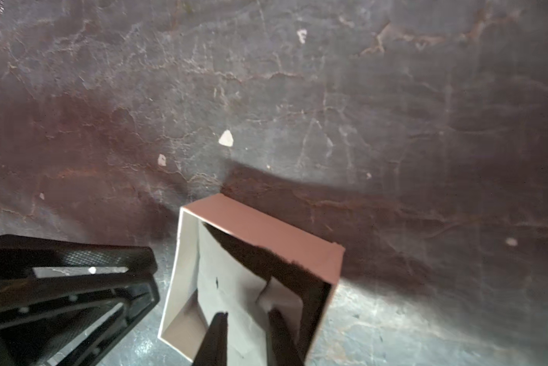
The image puts the box at pixel [187, 328] at a depth of 13.7 centimetres.
To line up with the box at pixel [187, 328], the gripper must shift left.
